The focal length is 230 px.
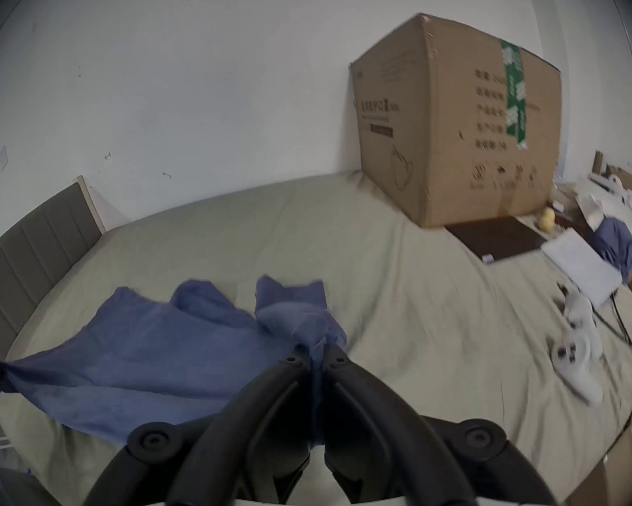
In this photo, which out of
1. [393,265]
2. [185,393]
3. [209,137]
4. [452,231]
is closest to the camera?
[185,393]

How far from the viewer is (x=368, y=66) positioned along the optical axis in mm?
578

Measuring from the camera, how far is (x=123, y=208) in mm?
953

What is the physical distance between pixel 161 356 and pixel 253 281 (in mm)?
218

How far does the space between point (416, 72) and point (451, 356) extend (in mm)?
521

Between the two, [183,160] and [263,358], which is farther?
[183,160]

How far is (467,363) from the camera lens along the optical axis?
0.23 meters

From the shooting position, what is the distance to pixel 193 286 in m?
0.38

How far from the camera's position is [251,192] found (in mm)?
917

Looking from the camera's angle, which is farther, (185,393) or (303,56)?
(303,56)

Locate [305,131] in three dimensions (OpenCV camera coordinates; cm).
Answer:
(-4.6, -52.7, 90.1)

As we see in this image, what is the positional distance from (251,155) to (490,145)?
2.944 feet

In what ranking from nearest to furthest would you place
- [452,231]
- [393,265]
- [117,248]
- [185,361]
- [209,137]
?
[185,361], [393,265], [452,231], [117,248], [209,137]

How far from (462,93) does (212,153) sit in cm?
96.1

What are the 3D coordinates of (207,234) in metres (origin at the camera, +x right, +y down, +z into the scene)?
(-0.323, -0.055, 0.632)

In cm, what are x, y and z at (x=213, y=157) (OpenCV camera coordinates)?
(-46.3, -43.2, 90.6)

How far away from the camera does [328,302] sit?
358 millimetres

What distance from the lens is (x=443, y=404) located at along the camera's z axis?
0.20 metres

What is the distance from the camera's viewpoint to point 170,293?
0.42 metres

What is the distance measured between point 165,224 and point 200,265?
0.46 m

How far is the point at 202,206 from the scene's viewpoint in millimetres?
872

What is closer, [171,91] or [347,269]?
[347,269]

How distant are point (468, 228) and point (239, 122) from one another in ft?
3.08
